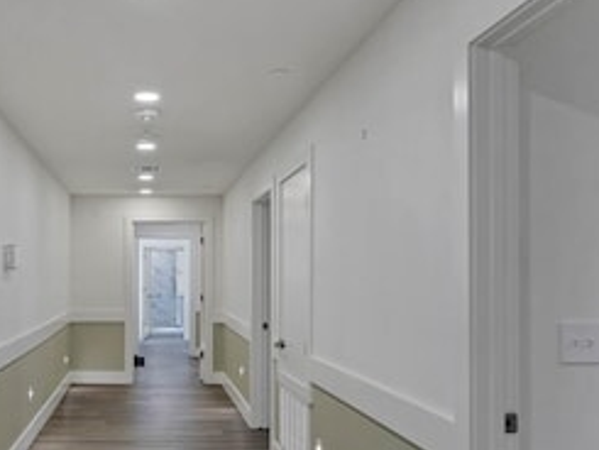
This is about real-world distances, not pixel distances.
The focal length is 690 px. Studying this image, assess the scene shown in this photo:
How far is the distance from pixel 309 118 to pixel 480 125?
2.12 metres

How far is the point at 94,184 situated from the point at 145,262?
7184mm

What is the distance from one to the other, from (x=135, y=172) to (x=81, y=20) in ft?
13.5

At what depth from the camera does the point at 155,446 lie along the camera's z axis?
546cm

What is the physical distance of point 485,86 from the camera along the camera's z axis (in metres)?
2.25

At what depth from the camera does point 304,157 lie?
4.37 metres

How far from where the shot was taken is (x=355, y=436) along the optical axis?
333 centimetres

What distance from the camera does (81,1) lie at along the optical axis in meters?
2.52

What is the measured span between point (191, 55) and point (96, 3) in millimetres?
741

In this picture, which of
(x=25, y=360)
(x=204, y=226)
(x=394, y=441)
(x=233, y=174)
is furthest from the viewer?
(x=204, y=226)

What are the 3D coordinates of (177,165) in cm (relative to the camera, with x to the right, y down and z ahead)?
(-115, -55, 635)

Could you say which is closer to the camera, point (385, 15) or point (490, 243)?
point (490, 243)

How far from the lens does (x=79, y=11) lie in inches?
103

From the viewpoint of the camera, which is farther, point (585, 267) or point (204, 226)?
point (204, 226)

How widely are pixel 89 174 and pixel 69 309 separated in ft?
7.44

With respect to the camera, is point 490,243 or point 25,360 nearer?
point 490,243

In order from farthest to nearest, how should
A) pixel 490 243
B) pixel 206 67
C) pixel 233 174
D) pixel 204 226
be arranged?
pixel 204 226 > pixel 233 174 > pixel 206 67 > pixel 490 243

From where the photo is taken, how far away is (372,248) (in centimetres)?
314

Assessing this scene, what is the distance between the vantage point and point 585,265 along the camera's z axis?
2.42 meters

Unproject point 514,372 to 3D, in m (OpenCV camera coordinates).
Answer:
(0.61, 0.44, 2.23)

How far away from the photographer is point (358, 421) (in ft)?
10.8

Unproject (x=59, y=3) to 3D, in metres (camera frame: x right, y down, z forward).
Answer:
(-0.90, -0.83, 2.52)

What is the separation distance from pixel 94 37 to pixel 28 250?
2.92 m
